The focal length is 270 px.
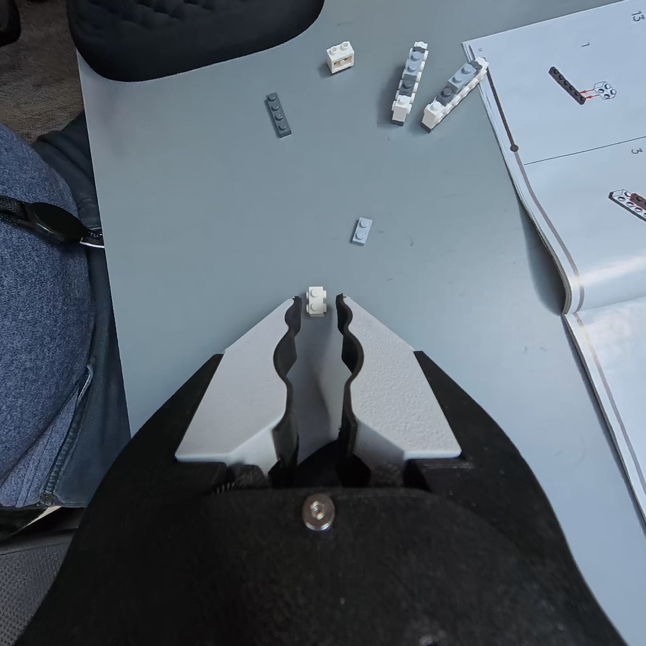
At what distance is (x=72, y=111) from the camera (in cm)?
108.3

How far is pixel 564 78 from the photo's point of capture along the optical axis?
6.93 inches

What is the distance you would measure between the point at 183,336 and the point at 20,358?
110mm

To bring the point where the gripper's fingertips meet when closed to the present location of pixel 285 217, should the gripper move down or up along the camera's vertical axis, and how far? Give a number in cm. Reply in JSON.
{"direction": "up", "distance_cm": 5.5}

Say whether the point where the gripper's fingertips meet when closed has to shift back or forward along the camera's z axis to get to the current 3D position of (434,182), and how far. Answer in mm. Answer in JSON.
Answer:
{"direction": "forward", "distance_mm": 19}

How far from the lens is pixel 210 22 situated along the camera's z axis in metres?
0.179

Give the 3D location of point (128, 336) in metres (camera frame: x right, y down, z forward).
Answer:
(-0.122, 0.008, 0.169)

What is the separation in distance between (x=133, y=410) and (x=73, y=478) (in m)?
0.163

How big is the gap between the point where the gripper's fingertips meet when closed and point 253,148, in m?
0.118

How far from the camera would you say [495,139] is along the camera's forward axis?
17.3cm

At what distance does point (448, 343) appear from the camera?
6.17 inches

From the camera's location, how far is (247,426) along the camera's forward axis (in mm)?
70

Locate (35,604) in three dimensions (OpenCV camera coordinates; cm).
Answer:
(-21.9, 21.4, 20.6)

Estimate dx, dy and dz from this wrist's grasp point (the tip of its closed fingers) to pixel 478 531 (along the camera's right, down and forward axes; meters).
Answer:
(0.029, 0.050, -0.105)

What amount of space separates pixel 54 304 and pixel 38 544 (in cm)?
19.2

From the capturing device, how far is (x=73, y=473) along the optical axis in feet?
0.796

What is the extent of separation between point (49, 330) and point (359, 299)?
0.213 metres

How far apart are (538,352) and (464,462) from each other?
5.06 inches

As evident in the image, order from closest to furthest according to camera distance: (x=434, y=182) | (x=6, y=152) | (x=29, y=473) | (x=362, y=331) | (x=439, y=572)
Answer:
(x=439, y=572) → (x=362, y=331) → (x=434, y=182) → (x=6, y=152) → (x=29, y=473)

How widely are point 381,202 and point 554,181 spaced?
0.104 meters

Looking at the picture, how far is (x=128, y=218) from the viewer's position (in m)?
0.181

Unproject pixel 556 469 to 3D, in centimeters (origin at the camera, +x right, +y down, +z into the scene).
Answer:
(12.3, 7.7, 14.3)

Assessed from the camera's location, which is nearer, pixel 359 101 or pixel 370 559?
pixel 370 559

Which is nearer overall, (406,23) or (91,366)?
(406,23)

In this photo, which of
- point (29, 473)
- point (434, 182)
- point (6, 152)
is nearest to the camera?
point (434, 182)

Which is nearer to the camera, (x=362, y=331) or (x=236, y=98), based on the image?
(x=362, y=331)

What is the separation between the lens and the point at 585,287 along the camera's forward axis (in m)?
0.146
